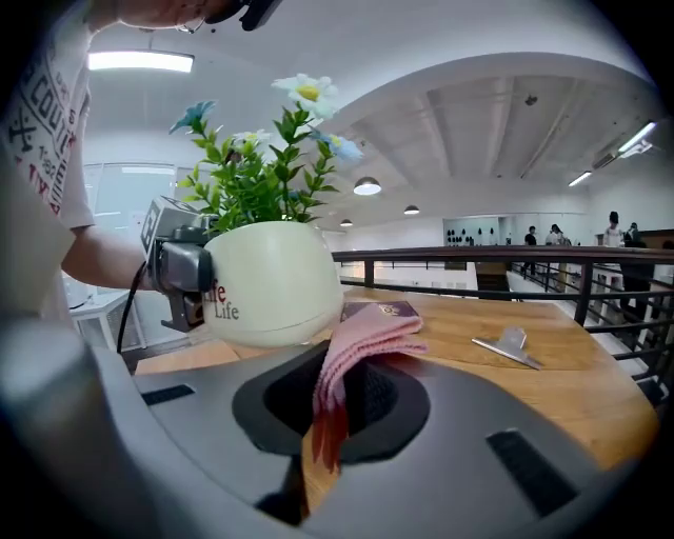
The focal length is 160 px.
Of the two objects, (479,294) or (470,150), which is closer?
(479,294)

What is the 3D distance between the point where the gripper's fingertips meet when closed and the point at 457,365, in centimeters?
32.0

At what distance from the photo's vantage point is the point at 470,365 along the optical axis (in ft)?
0.771

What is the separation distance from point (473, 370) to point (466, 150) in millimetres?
5182

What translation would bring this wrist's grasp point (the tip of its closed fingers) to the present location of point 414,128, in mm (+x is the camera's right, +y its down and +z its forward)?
(1626, -2977, 2492)

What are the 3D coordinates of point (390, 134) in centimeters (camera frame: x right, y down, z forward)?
(113.3, -288.9, 283.2)

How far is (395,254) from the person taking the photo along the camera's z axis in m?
0.894

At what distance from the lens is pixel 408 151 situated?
3.385 m

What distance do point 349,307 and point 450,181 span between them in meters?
5.921

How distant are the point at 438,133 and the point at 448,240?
160.97 inches

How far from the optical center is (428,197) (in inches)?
196.24

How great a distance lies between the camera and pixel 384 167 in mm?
4170

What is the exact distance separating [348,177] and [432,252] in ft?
15.323

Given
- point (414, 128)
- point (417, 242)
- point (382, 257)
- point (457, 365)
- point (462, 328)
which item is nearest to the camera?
point (457, 365)

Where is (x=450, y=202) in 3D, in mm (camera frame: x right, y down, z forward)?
(3900, -2206, 4708)

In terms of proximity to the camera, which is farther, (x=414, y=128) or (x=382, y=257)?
(x=414, y=128)

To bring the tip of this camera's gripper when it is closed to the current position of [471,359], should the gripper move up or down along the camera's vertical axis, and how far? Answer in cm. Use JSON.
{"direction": "down", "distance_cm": 14.6}

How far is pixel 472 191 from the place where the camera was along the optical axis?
4045 mm

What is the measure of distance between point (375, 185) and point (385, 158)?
195.8cm

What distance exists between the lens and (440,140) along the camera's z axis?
2.827 meters

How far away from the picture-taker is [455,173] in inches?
155.21

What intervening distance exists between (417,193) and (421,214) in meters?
0.890

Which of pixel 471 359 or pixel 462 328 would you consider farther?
pixel 462 328

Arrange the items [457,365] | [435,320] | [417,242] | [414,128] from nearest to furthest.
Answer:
[457,365], [435,320], [414,128], [417,242]

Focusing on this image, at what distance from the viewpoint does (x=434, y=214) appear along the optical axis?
210.22 inches

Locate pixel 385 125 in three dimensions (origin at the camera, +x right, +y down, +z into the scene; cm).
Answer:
(97.1, -286.9, 258.1)
